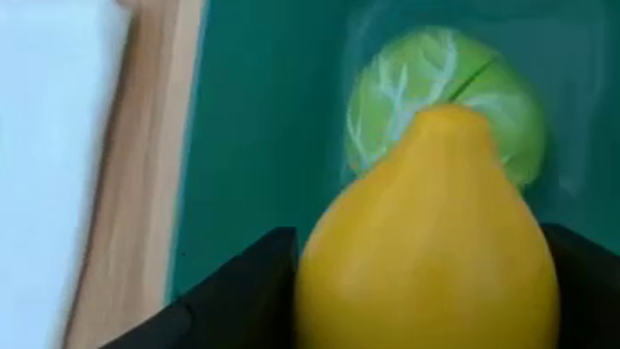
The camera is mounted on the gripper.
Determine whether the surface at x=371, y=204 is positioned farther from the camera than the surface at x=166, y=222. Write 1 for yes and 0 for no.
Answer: 0
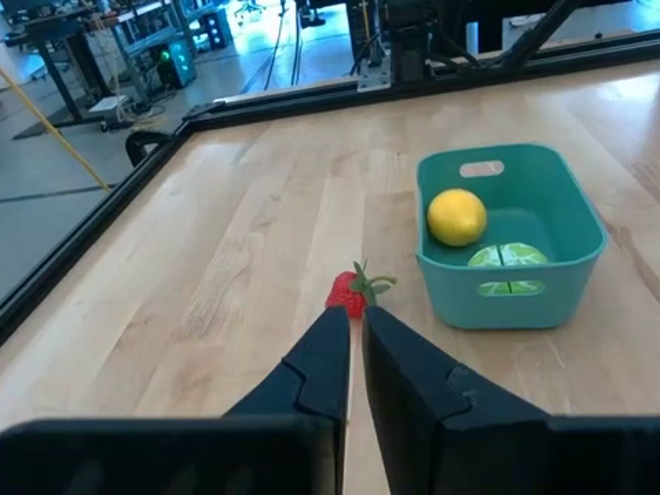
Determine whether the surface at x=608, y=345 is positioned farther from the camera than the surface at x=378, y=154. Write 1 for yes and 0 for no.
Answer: 0
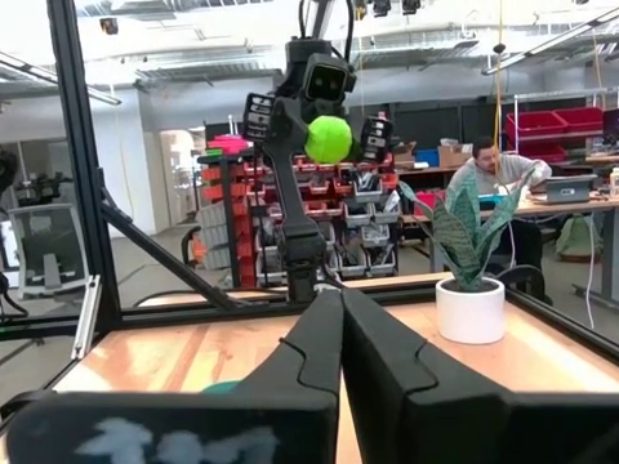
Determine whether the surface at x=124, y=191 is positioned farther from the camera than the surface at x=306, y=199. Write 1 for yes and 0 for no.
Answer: 1
